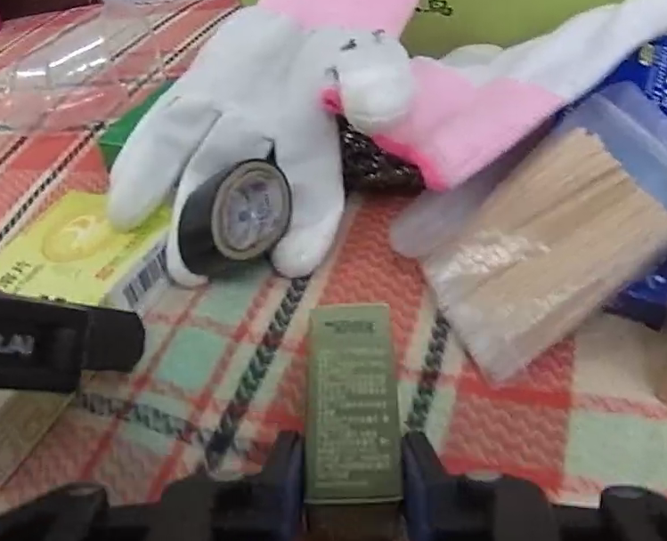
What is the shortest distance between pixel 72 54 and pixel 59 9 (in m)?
0.194

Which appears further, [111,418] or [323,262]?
[323,262]

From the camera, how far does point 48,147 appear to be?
0.334 m

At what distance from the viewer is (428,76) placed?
0.236 m

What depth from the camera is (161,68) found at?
38.0 centimetres

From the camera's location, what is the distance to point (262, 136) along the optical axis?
0.243 meters

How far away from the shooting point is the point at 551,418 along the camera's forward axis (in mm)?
171

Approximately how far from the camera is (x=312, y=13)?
26.6 centimetres

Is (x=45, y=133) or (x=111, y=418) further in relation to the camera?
(x=45, y=133)

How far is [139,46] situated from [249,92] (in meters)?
0.215

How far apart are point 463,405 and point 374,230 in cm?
8.2

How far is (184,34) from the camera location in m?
0.422

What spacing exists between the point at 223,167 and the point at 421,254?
8.4 cm

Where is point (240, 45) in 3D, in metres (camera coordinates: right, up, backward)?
(-0.038, 0.091, -0.256)

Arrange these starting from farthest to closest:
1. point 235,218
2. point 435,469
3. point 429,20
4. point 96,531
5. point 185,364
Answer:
point 429,20
point 235,218
point 185,364
point 435,469
point 96,531

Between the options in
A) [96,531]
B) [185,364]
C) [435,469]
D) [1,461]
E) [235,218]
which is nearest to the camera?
[96,531]

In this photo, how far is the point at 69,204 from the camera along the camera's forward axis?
0.249 m

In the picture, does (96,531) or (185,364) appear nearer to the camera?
(96,531)

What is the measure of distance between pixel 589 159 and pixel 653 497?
129 mm

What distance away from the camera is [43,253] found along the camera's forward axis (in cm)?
22.6

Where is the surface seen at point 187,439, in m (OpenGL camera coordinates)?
(-0.041, -0.047, -0.180)

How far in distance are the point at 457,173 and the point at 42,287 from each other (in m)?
0.142

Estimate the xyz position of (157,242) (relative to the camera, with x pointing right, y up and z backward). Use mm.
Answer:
(-61, 10, -224)
